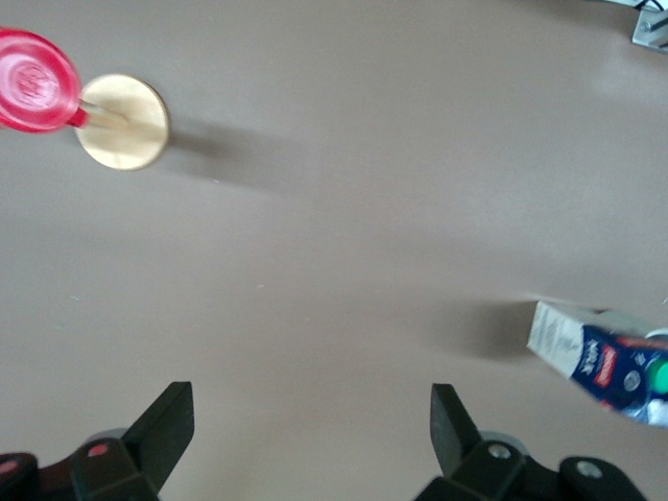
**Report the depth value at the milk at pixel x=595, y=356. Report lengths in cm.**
45.3 cm

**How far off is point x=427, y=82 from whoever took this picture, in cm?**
54.6 cm

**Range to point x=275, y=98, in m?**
0.549 m

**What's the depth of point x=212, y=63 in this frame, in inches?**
21.3 in

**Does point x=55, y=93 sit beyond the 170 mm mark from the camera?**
yes

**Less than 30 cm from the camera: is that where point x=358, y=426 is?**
no

